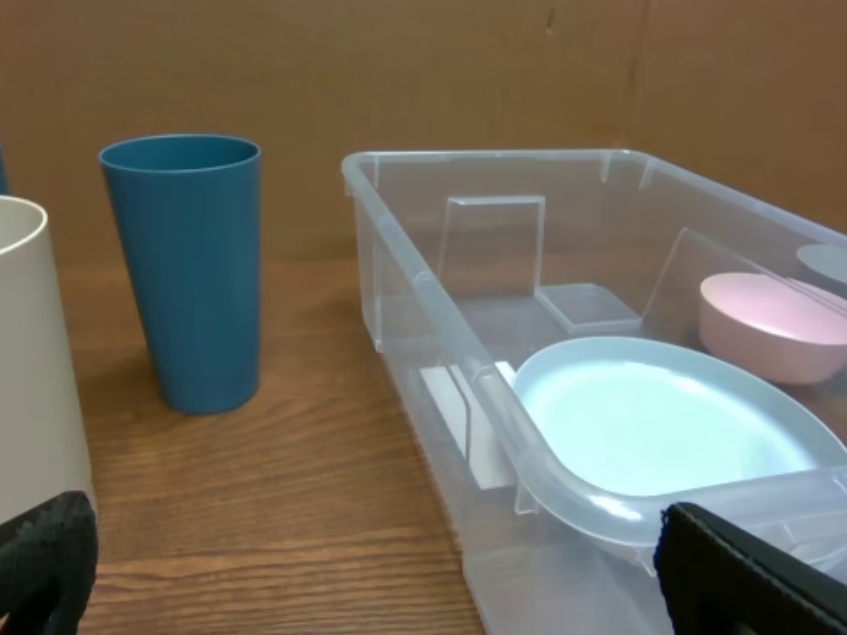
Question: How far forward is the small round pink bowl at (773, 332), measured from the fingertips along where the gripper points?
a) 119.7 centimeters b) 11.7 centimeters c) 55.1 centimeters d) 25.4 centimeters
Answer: d

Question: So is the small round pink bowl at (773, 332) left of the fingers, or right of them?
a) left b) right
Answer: b

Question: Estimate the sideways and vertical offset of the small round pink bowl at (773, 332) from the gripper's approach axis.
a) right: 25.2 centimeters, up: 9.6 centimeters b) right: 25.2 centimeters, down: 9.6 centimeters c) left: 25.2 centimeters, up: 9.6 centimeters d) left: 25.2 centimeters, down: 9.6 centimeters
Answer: b

